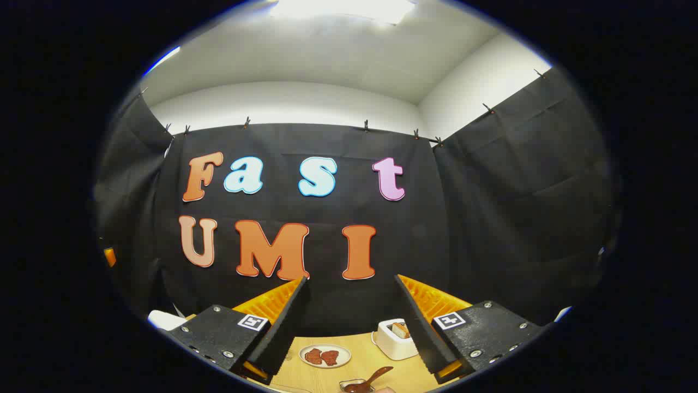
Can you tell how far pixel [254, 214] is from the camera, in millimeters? Roughly 767mm from the viewpoint.
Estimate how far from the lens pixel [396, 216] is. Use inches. Pixel [396, 216] sits about 37.8in away.
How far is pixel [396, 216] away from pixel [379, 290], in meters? About 0.470m apart.
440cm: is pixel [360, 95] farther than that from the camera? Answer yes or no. No
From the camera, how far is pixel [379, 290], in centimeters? It's 80.6cm away.
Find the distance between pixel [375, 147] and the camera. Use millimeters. About 1089mm.
